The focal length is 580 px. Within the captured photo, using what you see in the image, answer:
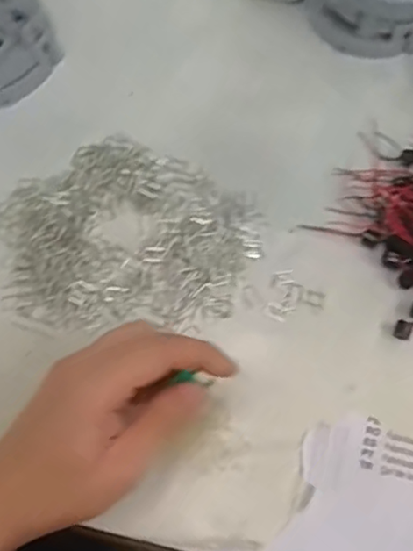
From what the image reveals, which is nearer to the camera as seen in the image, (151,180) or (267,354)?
(267,354)

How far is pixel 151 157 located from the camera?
43.4 cm

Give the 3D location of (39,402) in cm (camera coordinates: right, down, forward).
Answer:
(-8.4, 6.6, 30.0)

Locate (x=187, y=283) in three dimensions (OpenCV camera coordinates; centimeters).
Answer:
(-1.2, 0.7, 39.2)

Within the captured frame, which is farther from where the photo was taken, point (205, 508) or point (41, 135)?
point (41, 135)

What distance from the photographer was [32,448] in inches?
11.21

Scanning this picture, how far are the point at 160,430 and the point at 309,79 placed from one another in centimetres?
29.0

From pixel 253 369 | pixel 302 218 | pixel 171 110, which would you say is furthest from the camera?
pixel 171 110

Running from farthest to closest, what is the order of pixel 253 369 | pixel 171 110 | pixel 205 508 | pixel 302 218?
pixel 171 110 → pixel 302 218 → pixel 253 369 → pixel 205 508

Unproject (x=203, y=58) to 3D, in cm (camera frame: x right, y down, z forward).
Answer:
(0.0, -16.0, 45.9)

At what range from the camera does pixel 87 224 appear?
1.367ft

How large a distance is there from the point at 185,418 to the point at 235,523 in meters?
0.071

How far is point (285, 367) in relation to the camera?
1.189ft

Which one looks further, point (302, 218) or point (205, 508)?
point (302, 218)

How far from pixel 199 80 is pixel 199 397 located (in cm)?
25.2

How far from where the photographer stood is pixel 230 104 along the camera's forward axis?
1.464 feet

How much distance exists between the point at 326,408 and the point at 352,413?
0.65 inches

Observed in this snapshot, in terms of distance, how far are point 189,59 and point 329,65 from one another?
4.20 inches

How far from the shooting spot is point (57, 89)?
470 mm

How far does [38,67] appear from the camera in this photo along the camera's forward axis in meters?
0.467

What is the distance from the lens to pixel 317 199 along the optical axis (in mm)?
408

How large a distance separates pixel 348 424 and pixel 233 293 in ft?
0.374

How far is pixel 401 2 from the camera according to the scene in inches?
16.36
